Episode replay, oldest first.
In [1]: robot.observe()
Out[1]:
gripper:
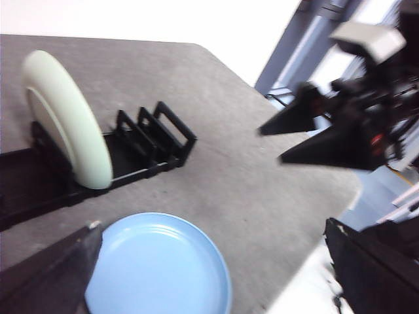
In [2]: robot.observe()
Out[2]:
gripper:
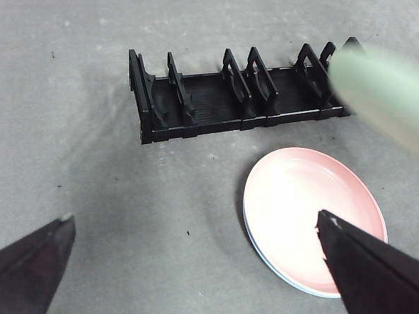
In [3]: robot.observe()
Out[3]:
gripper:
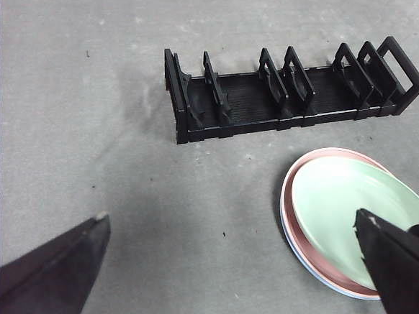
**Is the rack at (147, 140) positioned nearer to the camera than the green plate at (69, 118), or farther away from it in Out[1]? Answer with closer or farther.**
farther

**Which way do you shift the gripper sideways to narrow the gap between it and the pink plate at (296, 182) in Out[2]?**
right

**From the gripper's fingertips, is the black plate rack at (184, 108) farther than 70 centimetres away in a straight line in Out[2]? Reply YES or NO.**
NO

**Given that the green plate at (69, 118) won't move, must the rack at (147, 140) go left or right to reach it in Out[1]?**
left

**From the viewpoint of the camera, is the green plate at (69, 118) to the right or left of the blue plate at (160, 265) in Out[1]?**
left

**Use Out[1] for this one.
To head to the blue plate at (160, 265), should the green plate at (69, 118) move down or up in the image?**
down

